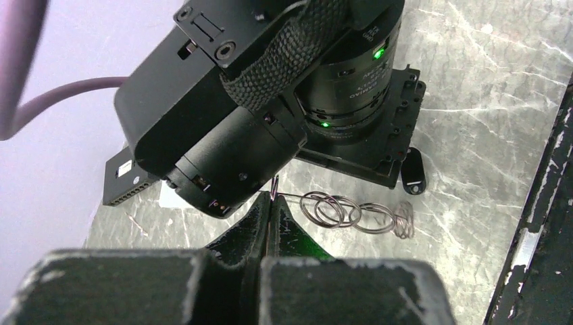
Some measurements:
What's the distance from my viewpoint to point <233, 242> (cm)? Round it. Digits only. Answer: 9
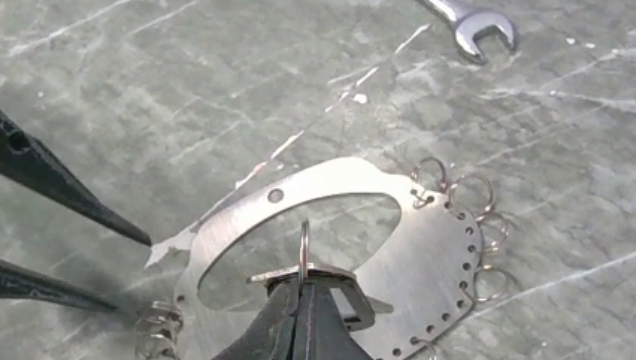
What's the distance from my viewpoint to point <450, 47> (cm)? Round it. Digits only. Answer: 38
